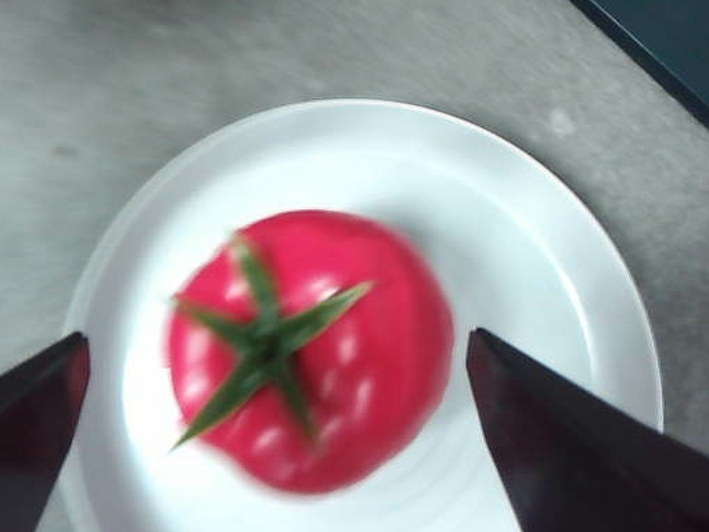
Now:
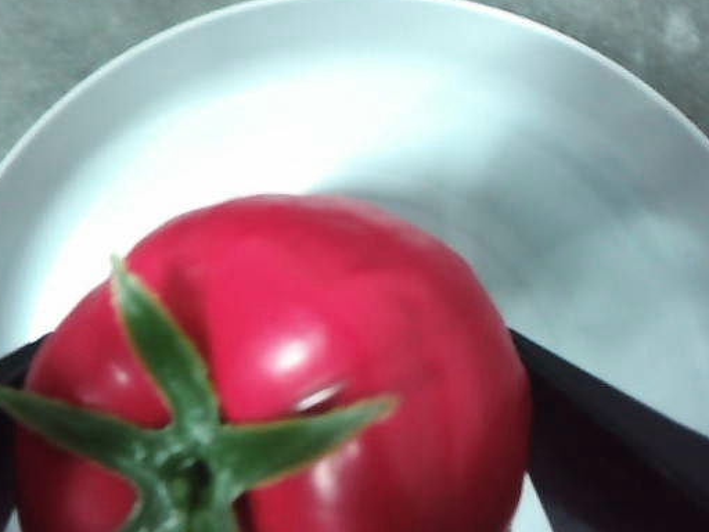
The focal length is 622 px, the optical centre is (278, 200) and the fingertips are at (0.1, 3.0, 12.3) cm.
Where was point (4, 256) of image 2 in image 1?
[127, 266]
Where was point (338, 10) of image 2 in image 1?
[343, 111]
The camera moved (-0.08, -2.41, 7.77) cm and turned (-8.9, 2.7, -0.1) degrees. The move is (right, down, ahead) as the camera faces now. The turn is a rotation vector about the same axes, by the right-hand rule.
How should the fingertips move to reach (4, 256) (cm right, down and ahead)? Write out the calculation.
Match in image 1: (127, 266)
Lens distortion: small
Corrected for the turn = (127, 266) rotated by (8.9, -2.7, 0.1) degrees = (96, 169)
Shift in x = 96 - 4 = 92 px
Pixels from centre = 96 - 278 = -182 px
Depth = (focal length × move right - pixels from centre × move ahead) / shift = (622 × (-0.08) - (-182) × 7.77) / 92 = (-49.76 - (-1414.14)) / 92 = 1364.38 / 92 = 14.8 cm
Right of the camera = (x - centre x) × depth / focal length = (4 - 278) × 14.8 / 622 = -6.5 cm
Down from the camera = (y - centre y) × depth / focal length = (256 - 200) × 14.8 / 622 = 1.3 cm
Offset = (right, down, depth) - fingertips = (-6.5, 1.3, 14.8) - (0.1, 3.0, 12.3) = (-6.6, -1.7, 2.5) cm
Between the fingers? no
